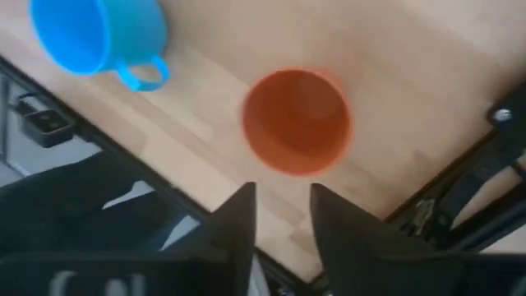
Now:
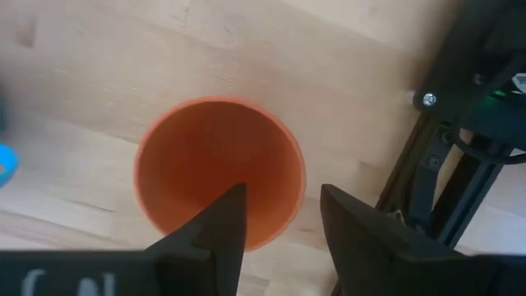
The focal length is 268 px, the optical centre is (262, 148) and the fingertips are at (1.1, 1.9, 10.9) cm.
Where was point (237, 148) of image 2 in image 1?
[315, 108]
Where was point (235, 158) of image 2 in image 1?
[311, 114]
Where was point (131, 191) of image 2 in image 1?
[234, 117]
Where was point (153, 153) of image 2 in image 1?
[256, 99]
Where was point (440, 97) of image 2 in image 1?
[515, 116]
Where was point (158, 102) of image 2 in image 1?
[269, 60]
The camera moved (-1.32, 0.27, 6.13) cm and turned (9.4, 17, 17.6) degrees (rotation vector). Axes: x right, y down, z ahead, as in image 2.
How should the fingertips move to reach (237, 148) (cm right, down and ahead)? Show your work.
In image 1: (315, 108)
Lens distortion: small
Without the rotation = (315, 108) rotated by (-9.4, -17, -17.6) degrees = (228, 150)
Shift in x = 228 - 237 = -9 px, too small to triangulate
Estimated depth ≈ 20.0 cm
Right of the camera = (x - centre x) · depth / focal length = (237 - 262) · 20.0 / 268 = -1.9 cm
Down from the camera = (y - centre y) · depth / focal length = (148 - 148) · 20.0 / 268 = 0.0 cm
From the fingertips = (right, down, depth) - fingertips = (-1.9, 0.0, 20.0) - (1.1, 1.9, 10.9) = (-3.0, -1.9, 9.1) cm
Would the fingertips close on that exact spot? no
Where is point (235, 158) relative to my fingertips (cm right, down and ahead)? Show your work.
In image 1: (311, 114)
Lens distortion: small
Without the rotation = (311, 114) rotated by (-9.4, -17, -17.6) degrees = (226, 157)
Shift in x = 226 - 235 = -9 px, too small to triangulate
Estimated depth ≈ 20.1 cm
Right of the camera = (x - centre x) · depth / focal length = (235 - 262) · 20.1 / 268 = -2.0 cm
Down from the camera = (y - centre y) · depth / focal length = (158 - 148) · 20.1 / 268 = 0.8 cm
From the fingertips = (right, down, depth) - fingertips = (-2.0, 0.8, 20.1) - (1.1, 1.9, 10.9) = (-3.1, -1.1, 9.2) cm
Would the fingertips close on that exact spot? no
